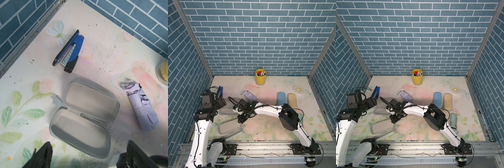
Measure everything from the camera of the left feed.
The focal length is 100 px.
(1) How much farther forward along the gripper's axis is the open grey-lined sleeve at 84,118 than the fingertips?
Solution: Around 17.0 centimetres to go.
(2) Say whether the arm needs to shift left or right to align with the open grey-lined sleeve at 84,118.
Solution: Left, as far as I can tell.
